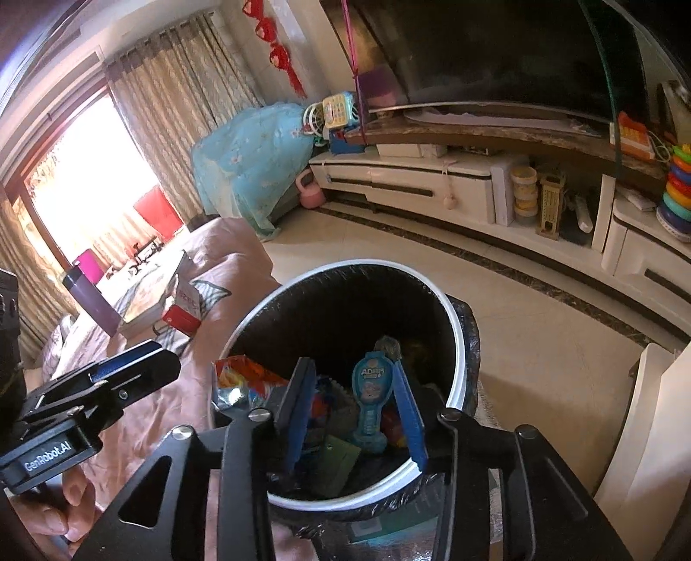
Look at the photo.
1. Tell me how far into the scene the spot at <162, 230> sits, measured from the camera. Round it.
279 cm.
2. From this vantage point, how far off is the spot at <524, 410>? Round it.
The spot at <524, 410> sits about 49 cm away.
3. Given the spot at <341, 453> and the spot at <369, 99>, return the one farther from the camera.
The spot at <369, 99> is the more distant one.
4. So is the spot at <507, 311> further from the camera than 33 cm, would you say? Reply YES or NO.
YES
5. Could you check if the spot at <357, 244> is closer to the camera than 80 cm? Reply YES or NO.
NO
